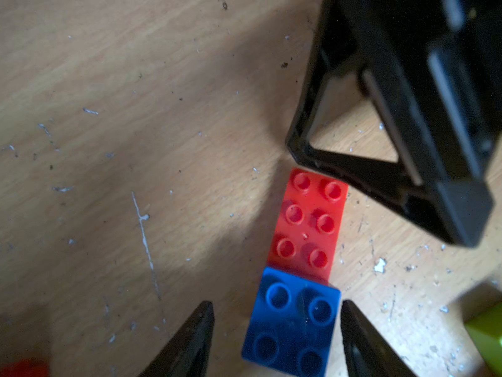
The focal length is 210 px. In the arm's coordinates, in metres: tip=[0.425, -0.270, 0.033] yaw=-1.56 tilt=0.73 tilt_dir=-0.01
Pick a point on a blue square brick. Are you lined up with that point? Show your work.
Blue square brick: pixel (290, 323)
Spot straight below the gripper: (272, 310)
Gap right in the picture ≈ 0.008 m
Gap up in the picture ≈ -0.004 m
Picture right, in the arm's axes = (cos(yaw), sin(yaw)) = (cos(-1.56), sin(-1.56)) = (0.011, -1.000)
Picture up, in the arm's axes = (-sin(yaw), cos(yaw)) = (1.000, 0.011)
Move = gap right × picture right + gap up × picture up = 0.008 × (0.011, -1.000) + (-0.004) × (1.000, 0.011) = (-0.004, -0.008) m
New position = tip + move = (0.425, -0.270) + (-0.004, -0.008) = (0.421, -0.278) m
Length of the move = √((-0.004)² + (-0.008)²) = 0.009 m
Lined up (within 0.02 m)? 0.009 < 0.02, so yes
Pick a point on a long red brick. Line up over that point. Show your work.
Long red brick: pixel (309, 222)
Spot straight below the gripper: (272, 310)
Gap right in the picture ≈ 0.019 m
Gap up in the picture ≈ 0.037 m
Picture right, in the arm's axes = (cos(yaw), sin(yaw)) = (cos(-1.56), sin(-1.56)) = (0.011, -1.000)
Picture up, in the arm's axes = (-sin(yaw), cos(yaw)) = (1.000, 0.011)
Move = gap right × picture right + gap up × picture up = 0.019 × (0.011, -1.000) + 0.037 × (1.000, 0.011) = (0.037, -0.019) m
New position = tip + move = (0.425, -0.270) + (0.037, -0.019) = (0.462, -0.289) m
Length of the move = √(0.037² + (-0.019)²) = 0.042 m
Already lined up (within 0.02 m)? 0.042 ≥ 0.02, so no
